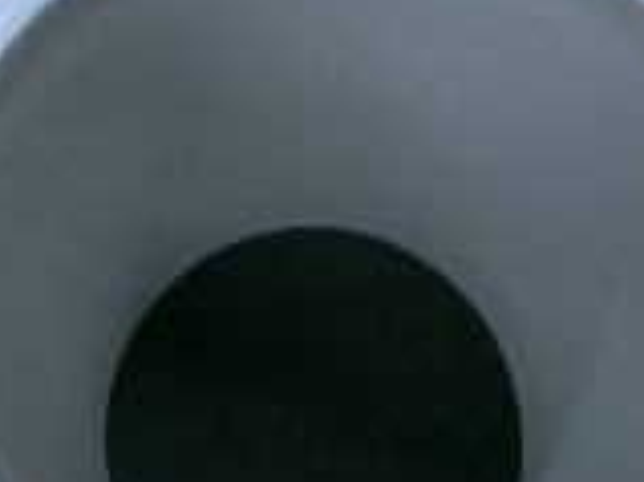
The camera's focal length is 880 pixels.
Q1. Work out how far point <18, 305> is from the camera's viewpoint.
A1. 8.8 cm

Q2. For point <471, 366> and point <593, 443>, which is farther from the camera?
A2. point <471, 366>

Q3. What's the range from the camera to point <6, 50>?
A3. 7.5 cm

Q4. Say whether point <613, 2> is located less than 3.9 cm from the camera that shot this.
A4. no

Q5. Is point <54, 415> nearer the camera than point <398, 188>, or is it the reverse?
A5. point <54, 415>

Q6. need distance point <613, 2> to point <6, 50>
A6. 5.5 cm

